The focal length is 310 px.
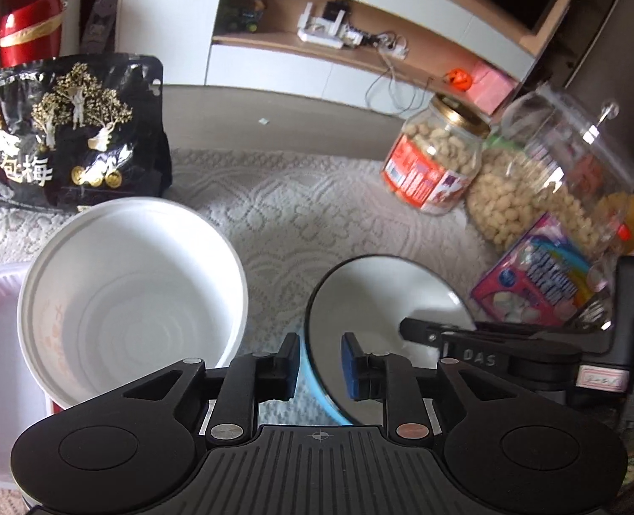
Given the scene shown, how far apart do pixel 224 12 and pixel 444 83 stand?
4.407 feet

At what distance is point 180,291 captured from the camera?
0.24 metres

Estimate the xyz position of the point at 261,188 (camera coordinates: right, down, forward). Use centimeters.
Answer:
(-6.3, -7.9, 35.1)

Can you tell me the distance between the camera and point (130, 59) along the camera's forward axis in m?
0.17

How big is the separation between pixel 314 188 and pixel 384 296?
0.19 meters

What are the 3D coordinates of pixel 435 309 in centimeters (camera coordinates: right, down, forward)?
(9.4, 4.1, 23.6)

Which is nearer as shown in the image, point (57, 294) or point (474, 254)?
point (57, 294)

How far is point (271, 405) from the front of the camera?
216mm

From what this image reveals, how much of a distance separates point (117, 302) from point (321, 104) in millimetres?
1480

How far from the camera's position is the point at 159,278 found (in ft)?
0.77

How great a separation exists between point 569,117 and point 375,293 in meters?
0.36

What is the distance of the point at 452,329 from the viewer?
188mm

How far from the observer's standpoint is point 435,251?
37.6cm

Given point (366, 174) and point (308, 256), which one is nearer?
point (308, 256)

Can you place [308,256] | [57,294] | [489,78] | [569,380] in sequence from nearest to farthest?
[569,380]
[57,294]
[308,256]
[489,78]

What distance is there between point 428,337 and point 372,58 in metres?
1.66

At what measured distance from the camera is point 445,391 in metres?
0.08

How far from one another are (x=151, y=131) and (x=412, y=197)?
319 millimetres

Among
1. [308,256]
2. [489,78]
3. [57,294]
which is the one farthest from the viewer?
[489,78]

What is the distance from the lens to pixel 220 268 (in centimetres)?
19.7

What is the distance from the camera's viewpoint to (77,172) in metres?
0.21

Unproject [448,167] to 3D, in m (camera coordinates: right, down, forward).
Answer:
(0.162, -0.111, 0.355)

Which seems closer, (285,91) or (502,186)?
(502,186)
